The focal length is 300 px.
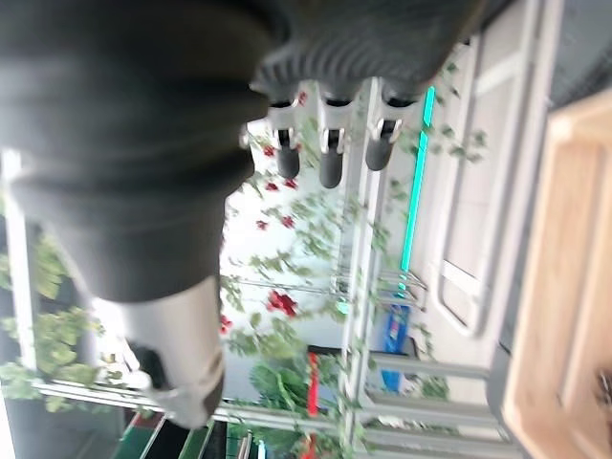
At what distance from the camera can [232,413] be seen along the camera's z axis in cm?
83.2

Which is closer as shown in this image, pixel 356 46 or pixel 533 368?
pixel 356 46

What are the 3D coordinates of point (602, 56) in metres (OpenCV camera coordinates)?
(0.387, -0.233, 0.363)

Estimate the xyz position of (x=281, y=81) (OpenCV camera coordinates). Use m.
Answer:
(-0.003, -0.047, 0.087)

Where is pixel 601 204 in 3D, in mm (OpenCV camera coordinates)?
(311, -40, 299)

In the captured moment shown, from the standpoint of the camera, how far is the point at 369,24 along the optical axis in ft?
0.22

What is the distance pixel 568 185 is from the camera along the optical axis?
11.70 inches

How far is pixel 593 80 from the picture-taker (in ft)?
1.25

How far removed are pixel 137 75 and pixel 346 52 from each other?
51 millimetres

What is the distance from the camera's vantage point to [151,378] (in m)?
0.07

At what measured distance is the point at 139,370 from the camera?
66 mm

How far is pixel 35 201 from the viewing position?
0.165ft

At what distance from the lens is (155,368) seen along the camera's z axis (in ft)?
0.21

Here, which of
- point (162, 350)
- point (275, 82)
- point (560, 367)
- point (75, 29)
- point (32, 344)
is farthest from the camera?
point (32, 344)

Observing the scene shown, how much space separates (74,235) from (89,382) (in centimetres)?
110.8

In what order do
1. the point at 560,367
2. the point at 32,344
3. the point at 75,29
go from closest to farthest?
the point at 75,29, the point at 560,367, the point at 32,344

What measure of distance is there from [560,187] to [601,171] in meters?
0.04

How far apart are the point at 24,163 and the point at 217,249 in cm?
3.5

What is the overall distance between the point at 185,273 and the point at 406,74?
0.251 ft

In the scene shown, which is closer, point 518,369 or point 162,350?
point 162,350

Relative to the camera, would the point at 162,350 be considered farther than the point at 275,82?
No

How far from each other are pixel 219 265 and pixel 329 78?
5.8 centimetres

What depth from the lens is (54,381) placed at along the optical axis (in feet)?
2.93
